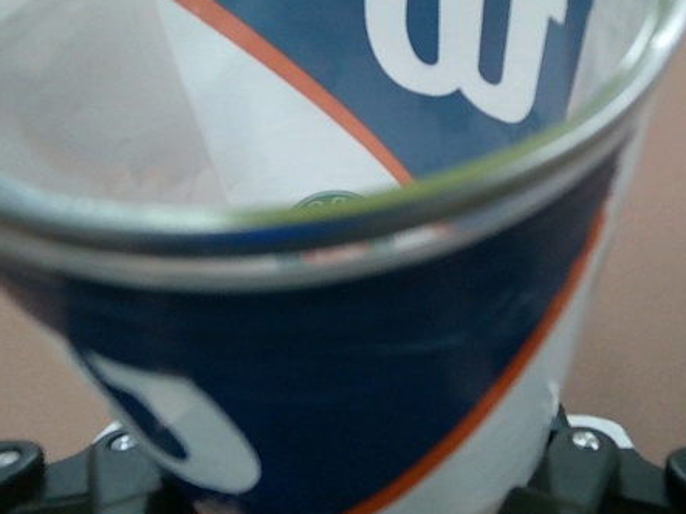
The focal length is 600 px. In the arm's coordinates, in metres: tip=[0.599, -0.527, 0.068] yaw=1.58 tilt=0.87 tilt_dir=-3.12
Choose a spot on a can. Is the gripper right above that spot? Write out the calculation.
Can: pixel (299, 181)
Where the gripper would land: (393, 483)
Error right in the picture ≈ -0.015 m
Error up in the picture ≈ 0.025 m
Picture right, in the arm's axes = (cos(yaw), sin(yaw)) = (cos(1.58), sin(1.58)) = (-0.009, 1.000)
Picture up, in the arm's axes = (-sin(yaw), cos(yaw)) = (-1.000, -0.009)
Move = error right · picture right + error up · picture up = -0.015 · (-0.009, 1.000) + 0.025 · (-1.000, -0.009) = (-0.025, -0.015) m
Target = tip + move = (0.599, -0.527) + (-0.025, -0.015) = (0.574, -0.542) m
Length of the move = √((-0.025)² + (-0.015)²) = 0.029 m
Lined up (within 0.02 m)? 0.029 ≥ 0.02, so no
